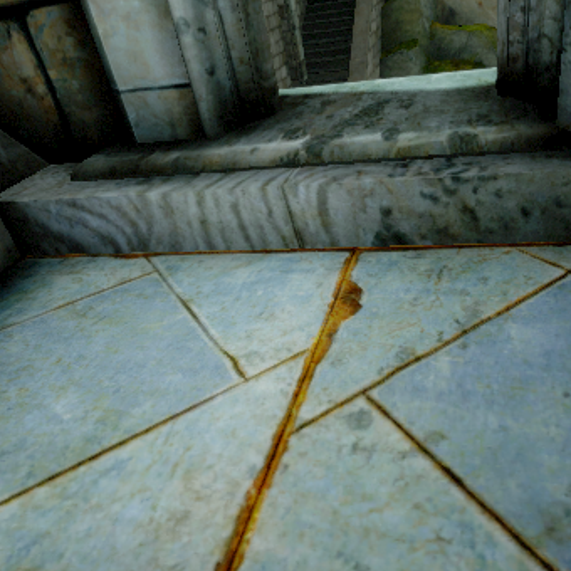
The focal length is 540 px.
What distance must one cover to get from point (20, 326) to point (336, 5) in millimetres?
18861

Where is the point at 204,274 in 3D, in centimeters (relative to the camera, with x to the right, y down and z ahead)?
(-17, -2, 121)

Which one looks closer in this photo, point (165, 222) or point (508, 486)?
point (508, 486)

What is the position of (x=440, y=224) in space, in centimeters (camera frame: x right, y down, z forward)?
(33, -13, 109)

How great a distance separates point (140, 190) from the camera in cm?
130

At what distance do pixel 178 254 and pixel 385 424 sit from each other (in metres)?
0.76

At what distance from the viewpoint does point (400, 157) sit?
1157mm

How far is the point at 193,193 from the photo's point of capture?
1236 mm

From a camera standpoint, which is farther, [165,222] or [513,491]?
[165,222]

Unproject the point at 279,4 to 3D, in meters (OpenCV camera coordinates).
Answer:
(-0.07, -7.87, 15.54)

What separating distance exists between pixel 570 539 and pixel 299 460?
1.09ft

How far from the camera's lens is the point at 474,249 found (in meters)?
1.07

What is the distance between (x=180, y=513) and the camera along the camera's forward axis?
67cm

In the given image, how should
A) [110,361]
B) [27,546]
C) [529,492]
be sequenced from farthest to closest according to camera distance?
1. [110,361]
2. [27,546]
3. [529,492]

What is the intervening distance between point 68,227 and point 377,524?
3.62 ft

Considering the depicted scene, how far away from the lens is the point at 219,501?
0.67 metres

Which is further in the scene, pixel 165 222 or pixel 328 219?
pixel 165 222

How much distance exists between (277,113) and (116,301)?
73cm

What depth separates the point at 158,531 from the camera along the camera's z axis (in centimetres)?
66

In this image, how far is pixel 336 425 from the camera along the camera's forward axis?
739mm

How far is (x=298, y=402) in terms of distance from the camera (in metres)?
0.80

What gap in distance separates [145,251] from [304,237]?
42cm

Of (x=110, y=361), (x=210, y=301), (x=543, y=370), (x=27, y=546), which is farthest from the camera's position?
(x=210, y=301)
